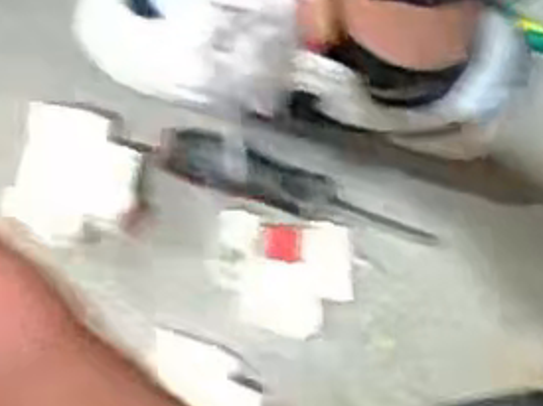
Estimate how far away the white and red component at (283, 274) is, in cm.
76.2
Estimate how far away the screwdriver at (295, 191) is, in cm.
77.4
